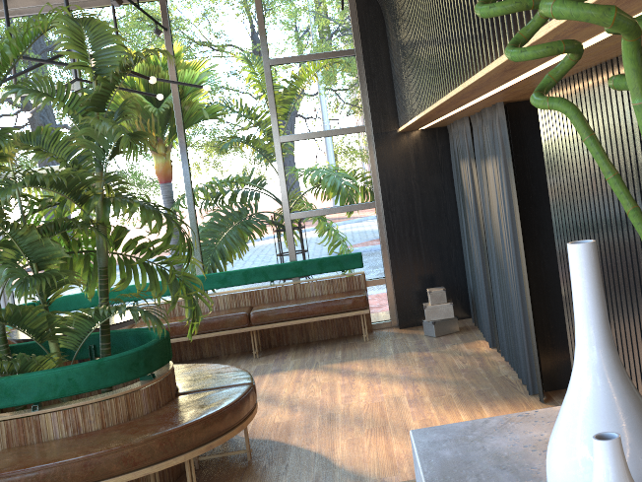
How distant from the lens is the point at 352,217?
30.5 ft

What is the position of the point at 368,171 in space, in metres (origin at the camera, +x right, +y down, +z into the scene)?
(0.51, -0.74, 9.25)

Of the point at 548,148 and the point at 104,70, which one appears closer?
the point at 548,148

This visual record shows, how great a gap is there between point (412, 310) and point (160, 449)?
4.69m

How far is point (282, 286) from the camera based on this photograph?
920cm

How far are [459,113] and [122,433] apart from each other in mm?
3331

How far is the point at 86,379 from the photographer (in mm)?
5117

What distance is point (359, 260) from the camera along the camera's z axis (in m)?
9.14

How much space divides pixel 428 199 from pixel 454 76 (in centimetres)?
453

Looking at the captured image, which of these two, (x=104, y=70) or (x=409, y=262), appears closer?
(x=104, y=70)

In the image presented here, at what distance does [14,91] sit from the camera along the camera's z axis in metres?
5.49

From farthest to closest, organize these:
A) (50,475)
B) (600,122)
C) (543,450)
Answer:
(50,475), (600,122), (543,450)

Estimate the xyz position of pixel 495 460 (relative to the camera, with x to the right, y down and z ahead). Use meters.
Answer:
(0.30, 0.37, 1.48)

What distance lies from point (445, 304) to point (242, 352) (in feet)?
7.24

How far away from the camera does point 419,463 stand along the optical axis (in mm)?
1534

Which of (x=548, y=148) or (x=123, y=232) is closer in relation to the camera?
(x=548, y=148)

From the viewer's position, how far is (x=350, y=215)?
366 inches

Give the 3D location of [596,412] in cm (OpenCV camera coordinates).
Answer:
(32, 20, 100)

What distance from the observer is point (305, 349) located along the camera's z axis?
888cm

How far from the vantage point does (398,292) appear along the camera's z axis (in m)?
9.12

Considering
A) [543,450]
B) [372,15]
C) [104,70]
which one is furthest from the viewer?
[372,15]

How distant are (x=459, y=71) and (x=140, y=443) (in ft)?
8.30

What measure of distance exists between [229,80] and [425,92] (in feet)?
11.9
